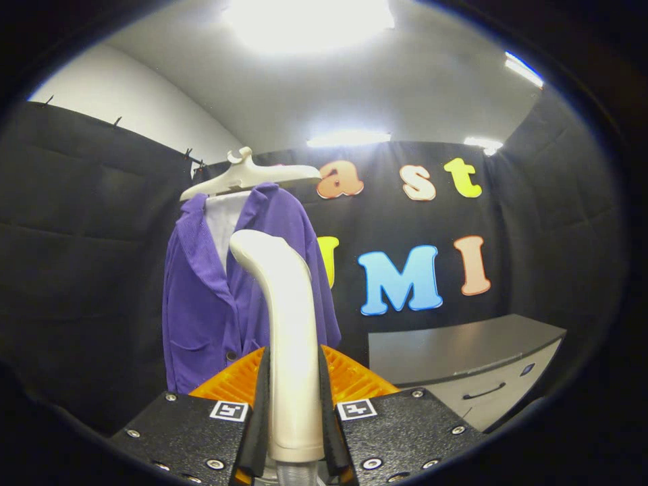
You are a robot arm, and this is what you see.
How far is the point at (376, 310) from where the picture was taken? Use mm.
870
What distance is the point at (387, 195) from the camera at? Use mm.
1015
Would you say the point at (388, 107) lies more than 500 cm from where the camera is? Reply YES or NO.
NO
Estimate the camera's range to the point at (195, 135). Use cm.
195.2
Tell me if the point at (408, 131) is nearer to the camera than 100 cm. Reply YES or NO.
NO
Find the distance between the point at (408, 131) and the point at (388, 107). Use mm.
622
